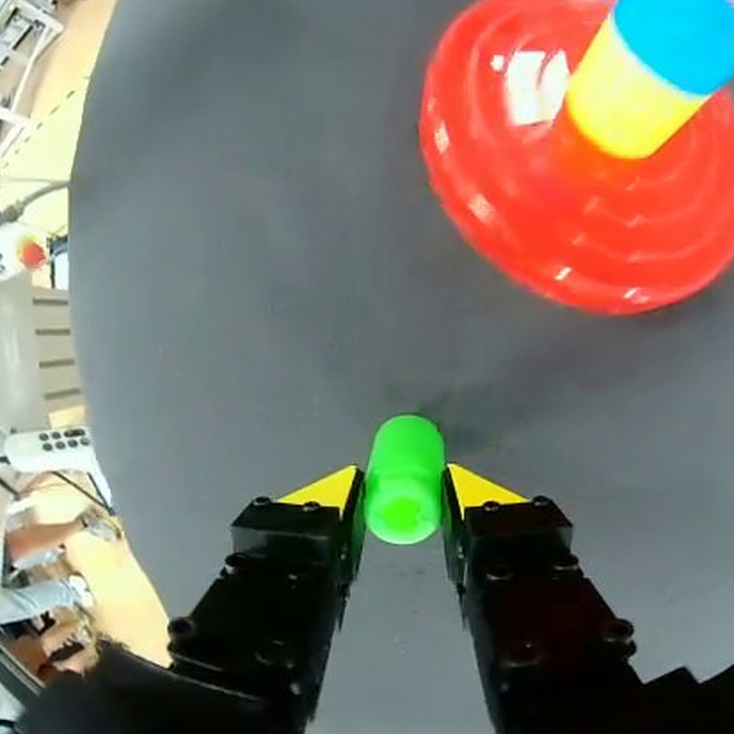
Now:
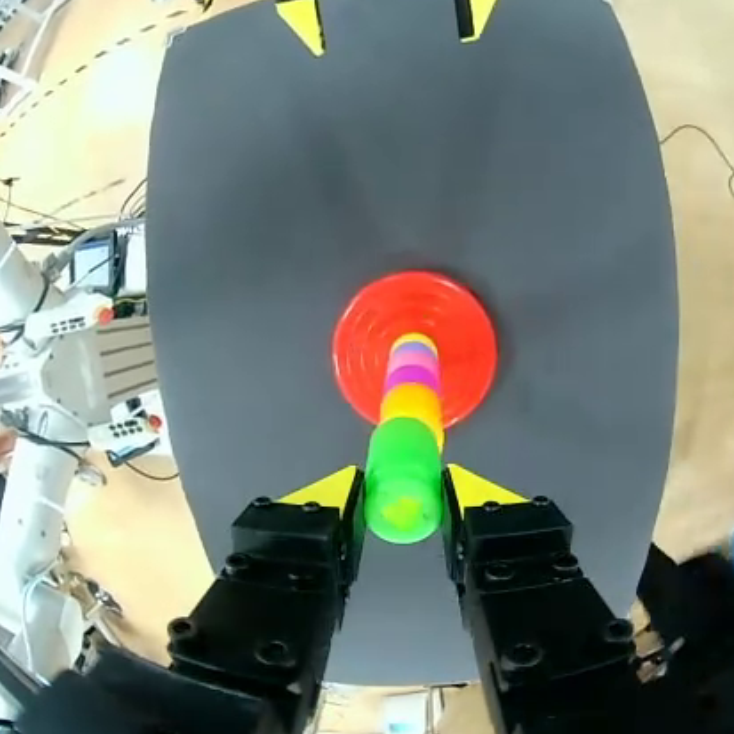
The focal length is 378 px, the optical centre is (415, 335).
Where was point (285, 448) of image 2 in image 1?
[306, 416]
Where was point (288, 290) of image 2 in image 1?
[307, 61]
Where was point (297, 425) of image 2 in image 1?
[334, 343]
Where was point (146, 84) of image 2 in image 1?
hidden
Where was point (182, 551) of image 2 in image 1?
hidden
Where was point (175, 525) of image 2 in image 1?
hidden
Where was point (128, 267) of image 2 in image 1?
hidden
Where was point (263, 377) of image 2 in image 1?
[248, 238]
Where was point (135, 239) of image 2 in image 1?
hidden
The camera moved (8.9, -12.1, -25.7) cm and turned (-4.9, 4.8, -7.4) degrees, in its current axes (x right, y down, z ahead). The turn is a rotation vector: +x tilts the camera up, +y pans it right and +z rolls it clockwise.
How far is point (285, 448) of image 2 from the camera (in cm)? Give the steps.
In image 1: (306, 416)
Lens distortion: too large to triangulate
Depth by eye ≈ 42.1 cm
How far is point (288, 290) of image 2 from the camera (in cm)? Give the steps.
In image 1: (307, 61)
Lens distortion: too large to triangulate
Depth by eye ≈ 39.9 cm
